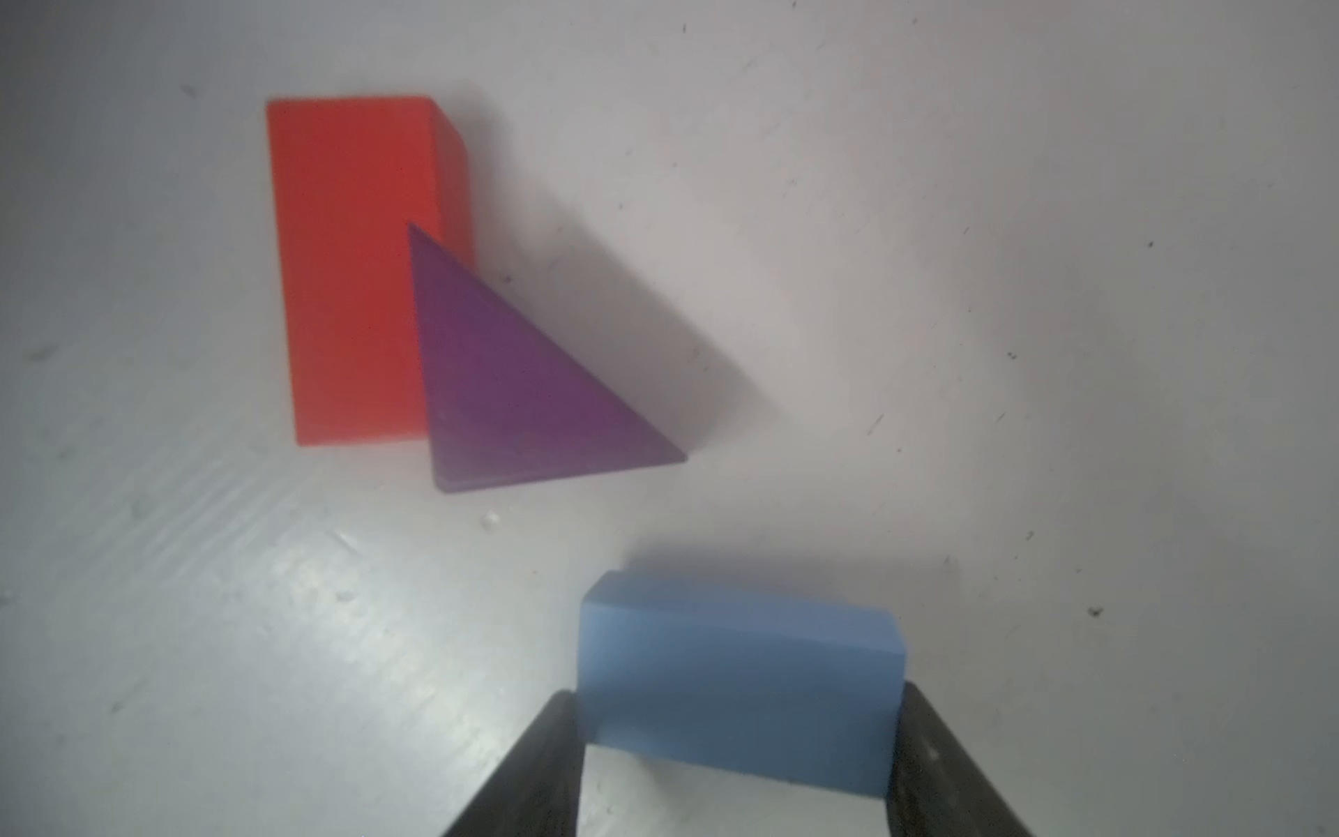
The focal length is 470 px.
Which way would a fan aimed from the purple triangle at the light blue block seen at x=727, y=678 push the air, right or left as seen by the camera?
right
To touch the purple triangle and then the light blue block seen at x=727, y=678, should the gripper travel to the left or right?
right
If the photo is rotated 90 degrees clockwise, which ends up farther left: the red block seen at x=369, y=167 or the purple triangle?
the purple triangle
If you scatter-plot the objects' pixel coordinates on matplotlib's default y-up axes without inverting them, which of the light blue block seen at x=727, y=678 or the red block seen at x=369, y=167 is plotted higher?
the light blue block
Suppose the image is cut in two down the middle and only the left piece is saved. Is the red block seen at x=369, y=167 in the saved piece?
yes
